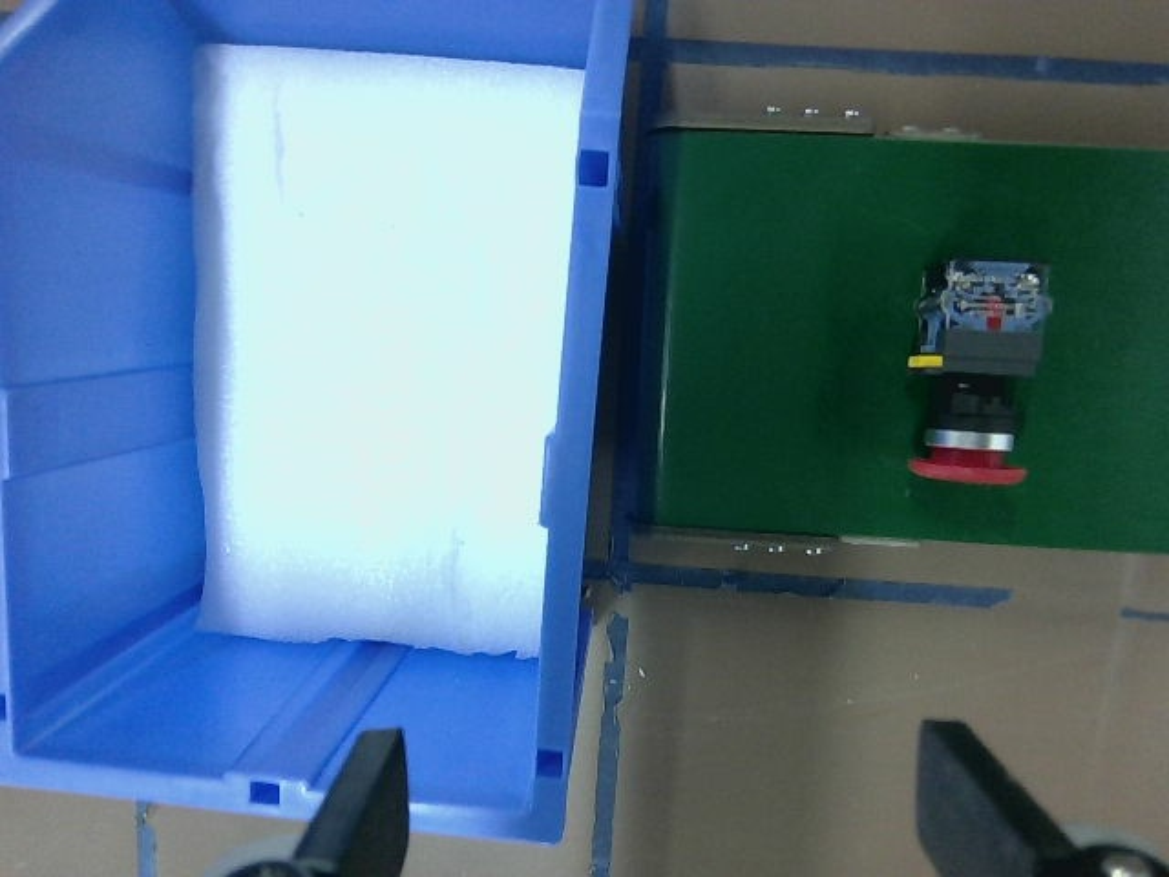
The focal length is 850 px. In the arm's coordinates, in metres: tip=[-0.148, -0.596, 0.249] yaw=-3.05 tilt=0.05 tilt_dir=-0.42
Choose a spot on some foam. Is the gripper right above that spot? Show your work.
Foam: pixel (384, 196)
Going straight down, the gripper lands at: (643, 529)
Gap right in the image ≈ -0.107 m
Gap up in the image ≈ 0.145 m
Image right, in the arm's axes = (cos(yaw), sin(yaw)) = (cos(-3.05), sin(-3.05)) = (-0.996, -0.091)
Image up, in the arm's axes = (-sin(yaw), cos(yaw)) = (0.091, -0.996)
Move = gap right × image right + gap up × image up = -0.107 × (-0.996, -0.091) + 0.145 × (0.091, -0.996) = (0.120, -0.135) m
New position = tip + move = (-0.148, -0.596) + (0.120, -0.135) = (-0.028, -0.731) m
Distance to move = √(0.120² + (-0.135)²) = 0.181 m
Lined up (within 0.02 m)? 0.181 ≥ 0.02, so no
